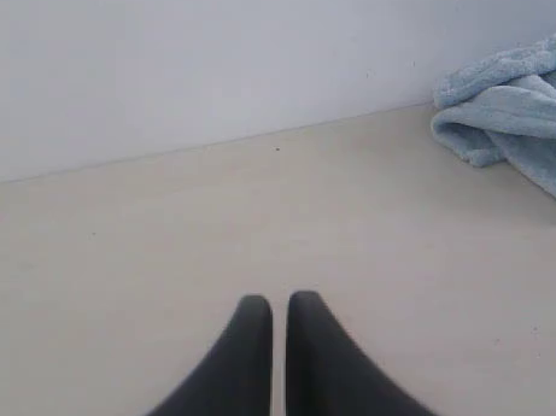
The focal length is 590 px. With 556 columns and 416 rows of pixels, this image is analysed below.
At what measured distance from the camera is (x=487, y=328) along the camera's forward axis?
367 mm

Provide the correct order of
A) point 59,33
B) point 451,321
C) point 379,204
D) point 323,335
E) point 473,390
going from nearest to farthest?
point 323,335 < point 473,390 < point 451,321 < point 379,204 < point 59,33

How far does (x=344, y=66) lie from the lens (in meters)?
0.641

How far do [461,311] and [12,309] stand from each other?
13.49 inches

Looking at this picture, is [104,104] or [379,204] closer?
[379,204]

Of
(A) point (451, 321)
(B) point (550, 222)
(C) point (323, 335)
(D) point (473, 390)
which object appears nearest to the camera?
(C) point (323, 335)

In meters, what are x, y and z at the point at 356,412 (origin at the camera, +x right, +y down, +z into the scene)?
(0.010, 0.025, 0.073)

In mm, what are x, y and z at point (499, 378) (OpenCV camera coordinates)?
(124, 95, 335)

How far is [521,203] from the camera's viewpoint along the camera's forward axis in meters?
0.473

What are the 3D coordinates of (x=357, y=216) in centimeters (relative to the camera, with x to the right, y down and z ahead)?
(6.8, 0.7, 50.3)

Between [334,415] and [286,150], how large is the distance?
57.4cm

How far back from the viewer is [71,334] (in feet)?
1.436

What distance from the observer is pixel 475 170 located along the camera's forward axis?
1.740 ft

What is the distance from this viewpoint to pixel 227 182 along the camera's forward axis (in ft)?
1.962

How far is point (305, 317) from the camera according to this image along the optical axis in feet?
0.338

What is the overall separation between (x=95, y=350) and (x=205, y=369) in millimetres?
360

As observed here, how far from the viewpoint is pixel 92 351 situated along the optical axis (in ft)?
1.372

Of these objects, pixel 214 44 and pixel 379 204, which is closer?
pixel 379 204

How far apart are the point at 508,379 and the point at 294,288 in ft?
0.521

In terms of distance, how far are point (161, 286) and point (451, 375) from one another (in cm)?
23.3

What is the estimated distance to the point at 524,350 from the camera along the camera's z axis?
1.143ft

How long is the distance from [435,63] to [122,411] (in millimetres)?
481

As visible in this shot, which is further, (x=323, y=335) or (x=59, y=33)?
(x=59, y=33)
